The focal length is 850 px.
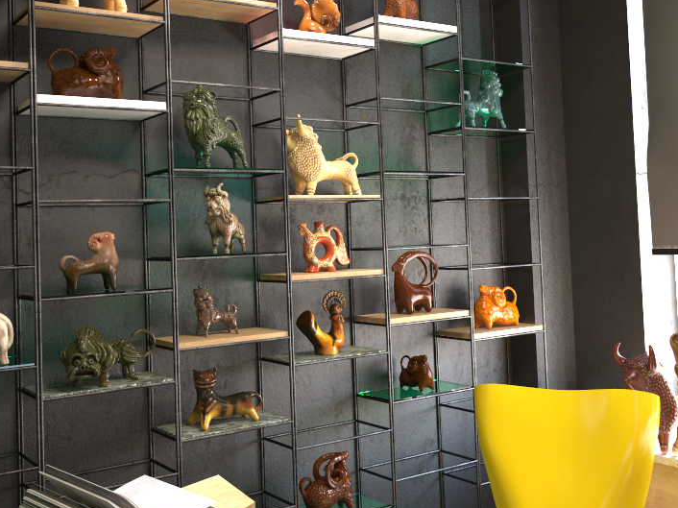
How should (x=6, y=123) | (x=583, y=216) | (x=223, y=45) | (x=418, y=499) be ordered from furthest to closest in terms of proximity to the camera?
(x=583, y=216) → (x=418, y=499) → (x=223, y=45) → (x=6, y=123)

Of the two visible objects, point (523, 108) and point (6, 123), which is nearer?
point (6, 123)

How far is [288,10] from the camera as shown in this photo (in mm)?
3779

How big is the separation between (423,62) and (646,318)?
168 centimetres

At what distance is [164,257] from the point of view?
329 cm

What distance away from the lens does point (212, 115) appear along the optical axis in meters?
3.33

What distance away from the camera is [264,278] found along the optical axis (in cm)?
366

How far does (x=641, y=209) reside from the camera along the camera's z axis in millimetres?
4217

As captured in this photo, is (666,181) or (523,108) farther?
(523,108)

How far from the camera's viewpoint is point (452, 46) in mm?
4342

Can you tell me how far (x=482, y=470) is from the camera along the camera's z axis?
14.6ft

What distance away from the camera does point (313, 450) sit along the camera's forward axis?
12.6 feet

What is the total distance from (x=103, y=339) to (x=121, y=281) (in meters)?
0.29

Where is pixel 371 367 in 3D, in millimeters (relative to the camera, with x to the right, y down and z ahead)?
(151, 529, 4033)

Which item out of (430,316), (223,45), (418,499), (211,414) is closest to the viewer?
(211,414)

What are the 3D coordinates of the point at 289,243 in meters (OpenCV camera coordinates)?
(-0.20, -0.04, 3.46)

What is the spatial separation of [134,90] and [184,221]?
0.56m

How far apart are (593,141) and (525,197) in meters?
0.51

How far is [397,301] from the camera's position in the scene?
3942 millimetres

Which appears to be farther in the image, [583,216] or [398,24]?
[583,216]

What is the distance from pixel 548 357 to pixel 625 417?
5.13ft

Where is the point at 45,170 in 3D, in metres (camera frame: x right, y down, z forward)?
(-1.10, -0.31, 3.18)

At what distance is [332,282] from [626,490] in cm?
156
